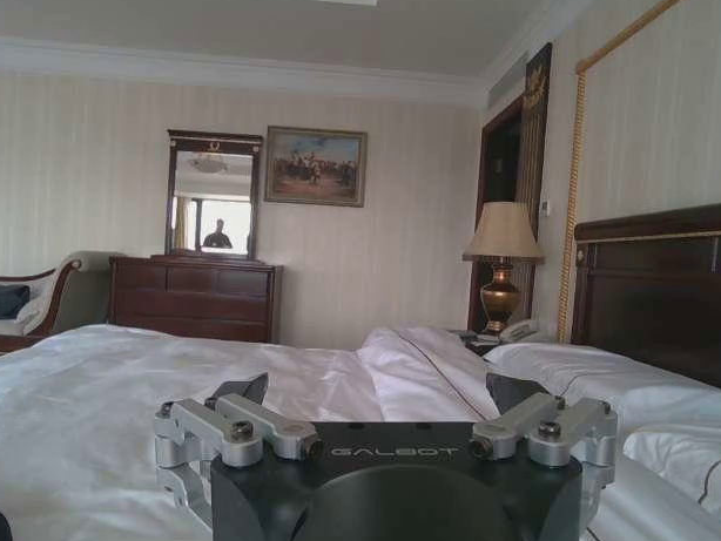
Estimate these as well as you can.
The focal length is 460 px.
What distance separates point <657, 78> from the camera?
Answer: 168 cm.
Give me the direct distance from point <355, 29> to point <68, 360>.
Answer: 270 cm.
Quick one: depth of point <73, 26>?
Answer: 320 cm.
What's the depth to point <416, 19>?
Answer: 288 cm.
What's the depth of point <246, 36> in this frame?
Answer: 323 cm.
